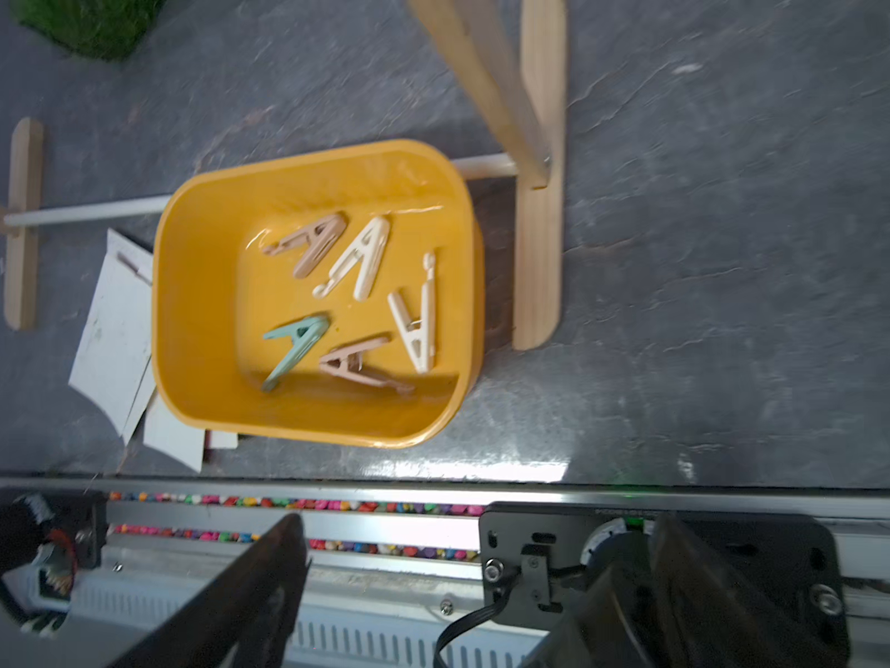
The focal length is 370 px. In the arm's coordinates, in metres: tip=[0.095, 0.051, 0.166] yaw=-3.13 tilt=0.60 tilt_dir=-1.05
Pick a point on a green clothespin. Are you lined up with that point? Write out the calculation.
Green clothespin: at (306, 330)
Going straight down, the gripper lands at: (552, 421)
Error right in the picture: about -0.192 m
Error up in the picture: about 0.056 m
Picture right, in the arm's axes = (cos(yaw), sin(yaw)) = (cos(-3.13), sin(-3.13)) = (-1.000, -0.012)
Picture up, in the arm's axes = (-sin(yaw), cos(yaw)) = (0.012, -1.000)
Move = error right * picture right + error up * picture up = -0.192 * (-1.000, -0.012) + 0.056 * (0.012, -1.000) = (0.193, -0.054) m
Goal = tip + move = (0.095, 0.051) + (0.193, -0.054) = (0.288, -0.003) m
Length of the move = sqrt(0.193^2 + (-0.054)^2) = 0.200 m
Lined up (within 0.02 m)? 0.200 >= 0.02, so no
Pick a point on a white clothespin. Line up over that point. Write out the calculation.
White clothespin: at (366, 249)
Going straight down, the gripper lands at: (552, 421)
Error right in the picture: about -0.133 m
Error up in the picture: about 0.112 m
Picture right, in the arm's axes = (cos(yaw), sin(yaw)) = (cos(-3.13), sin(-3.13)) = (-1.000, -0.012)
Picture up, in the arm's axes = (-sin(yaw), cos(yaw)) = (0.012, -1.000)
Move = error right * picture right + error up * picture up = -0.133 * (-1.000, -0.012) + 0.112 * (0.012, -1.000) = (0.134, -0.110) m
Goal = tip + move = (0.095, 0.051) + (0.134, -0.110) = (0.229, -0.059) m
Length of the move = sqrt(0.134^2 + (-0.110)^2) = 0.173 m
Lined up to begin with (within 0.02 m)? 0.173 >= 0.02, so no
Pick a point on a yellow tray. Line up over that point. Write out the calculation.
Yellow tray: at (228, 293)
Going straight down, the gripper lands at: (552, 421)
Error right in the picture: about -0.268 m
Error up in the picture: about 0.085 m
Picture right, in the arm's axes = (cos(yaw), sin(yaw)) = (cos(-3.13), sin(-3.13)) = (-1.000, -0.012)
Picture up, in the arm's axes = (-sin(yaw), cos(yaw)) = (0.012, -1.000)
Move = error right * picture right + error up * picture up = -0.268 * (-1.000, -0.012) + 0.085 * (0.012, -1.000) = (0.269, -0.082) m
Goal = tip + move = (0.095, 0.051) + (0.269, -0.082) = (0.364, -0.031) m
Length of the move = sqrt(0.269^2 + (-0.082)^2) = 0.281 m
Lined up to begin with (within 0.02 m)? 0.281 >= 0.02, so no
